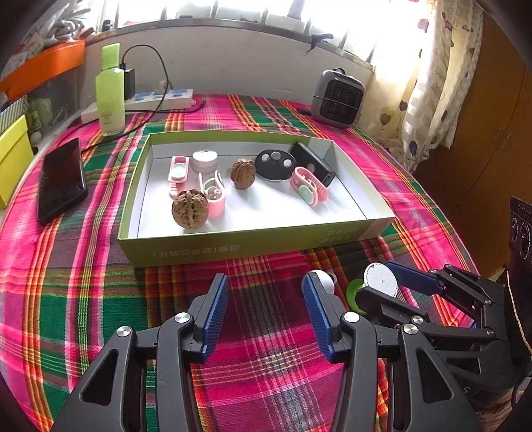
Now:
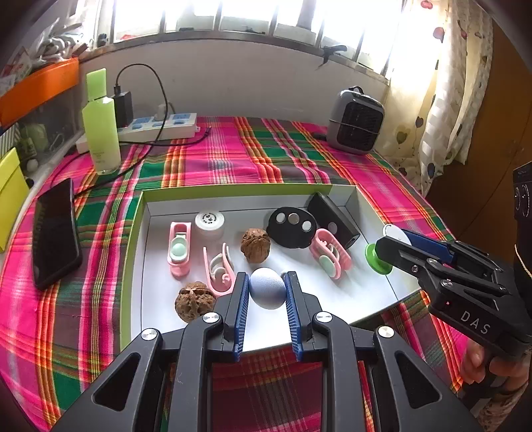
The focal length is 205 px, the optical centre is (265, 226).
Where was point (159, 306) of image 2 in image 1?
[156, 218]
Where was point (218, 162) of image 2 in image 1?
[212, 124]
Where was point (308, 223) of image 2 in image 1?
[289, 161]
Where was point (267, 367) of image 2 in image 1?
[251, 271]
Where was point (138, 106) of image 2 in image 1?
[138, 85]
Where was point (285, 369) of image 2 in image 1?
[269, 274]
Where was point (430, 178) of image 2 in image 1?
[413, 155]
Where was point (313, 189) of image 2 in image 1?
[294, 140]
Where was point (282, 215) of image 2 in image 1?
[266, 155]
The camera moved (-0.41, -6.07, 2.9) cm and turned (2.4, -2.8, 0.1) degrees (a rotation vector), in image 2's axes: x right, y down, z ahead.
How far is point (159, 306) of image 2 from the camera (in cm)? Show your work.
In image 1: (156, 218)
Lens distortion: too large to triangulate
Depth by eye ≈ 13.5 cm
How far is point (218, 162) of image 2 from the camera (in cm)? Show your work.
In image 1: (212, 124)
Lens distortion: too large to triangulate
Depth by eye ≈ 26.6 cm
